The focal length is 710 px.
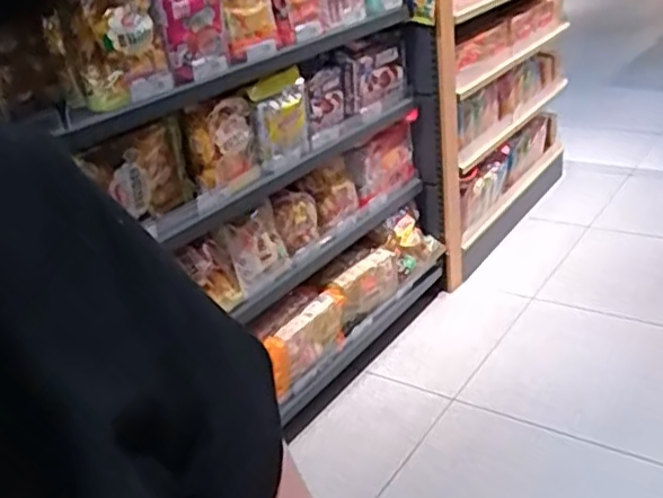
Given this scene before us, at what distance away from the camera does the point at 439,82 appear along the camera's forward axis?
202.1 cm

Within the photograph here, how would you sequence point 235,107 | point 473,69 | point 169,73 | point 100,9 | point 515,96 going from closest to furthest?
1. point 100,9
2. point 169,73
3. point 235,107
4. point 473,69
5. point 515,96

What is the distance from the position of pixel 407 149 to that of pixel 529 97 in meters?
0.575

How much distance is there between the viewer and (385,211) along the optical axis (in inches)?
81.24

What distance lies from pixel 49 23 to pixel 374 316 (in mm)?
1136

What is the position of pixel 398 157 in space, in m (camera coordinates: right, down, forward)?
(0.194, -0.265, 2.044)

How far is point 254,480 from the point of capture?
0.797ft

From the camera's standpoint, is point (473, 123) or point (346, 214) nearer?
point (346, 214)

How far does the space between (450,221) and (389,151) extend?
14.08 inches

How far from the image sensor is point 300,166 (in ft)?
5.620

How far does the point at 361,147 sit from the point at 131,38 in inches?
33.10

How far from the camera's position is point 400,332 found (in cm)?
227.5

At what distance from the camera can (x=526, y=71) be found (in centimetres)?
250.0

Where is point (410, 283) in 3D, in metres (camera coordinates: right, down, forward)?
(0.237, 0.102, 2.105)

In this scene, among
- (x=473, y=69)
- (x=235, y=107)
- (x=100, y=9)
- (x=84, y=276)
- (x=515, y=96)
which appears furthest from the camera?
(x=515, y=96)

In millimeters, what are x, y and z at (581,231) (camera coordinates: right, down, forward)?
(941, -66, 2668)

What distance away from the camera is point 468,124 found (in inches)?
88.38

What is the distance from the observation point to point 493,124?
2.331m

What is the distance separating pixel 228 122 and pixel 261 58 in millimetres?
170

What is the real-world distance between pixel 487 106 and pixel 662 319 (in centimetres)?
85.7

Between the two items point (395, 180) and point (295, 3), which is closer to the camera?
point (295, 3)

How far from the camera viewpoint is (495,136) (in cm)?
232.3

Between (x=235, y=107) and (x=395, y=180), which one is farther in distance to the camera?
(x=395, y=180)
